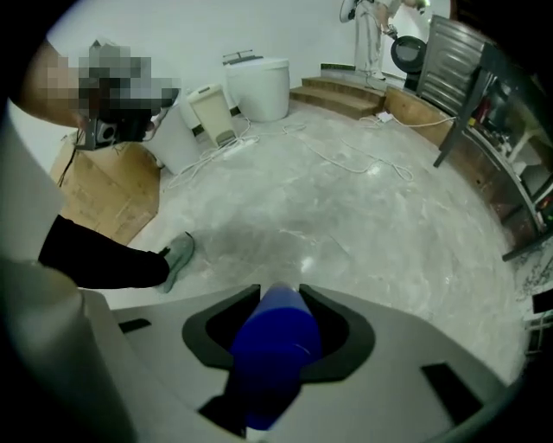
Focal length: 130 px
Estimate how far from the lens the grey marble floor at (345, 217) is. ~45.0 cm
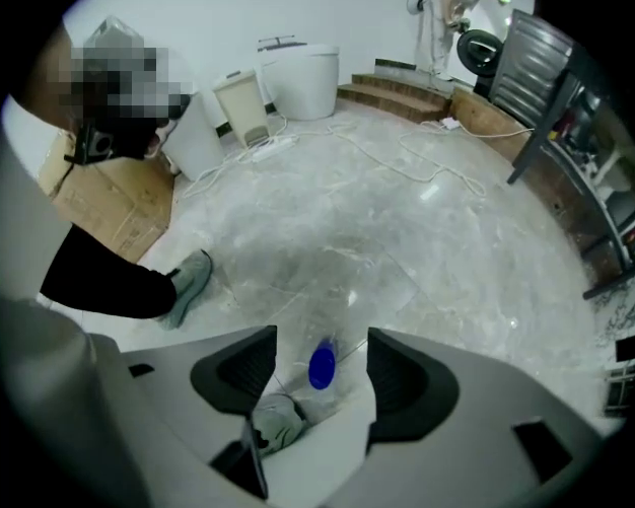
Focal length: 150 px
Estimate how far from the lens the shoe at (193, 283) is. ~35.5 cm
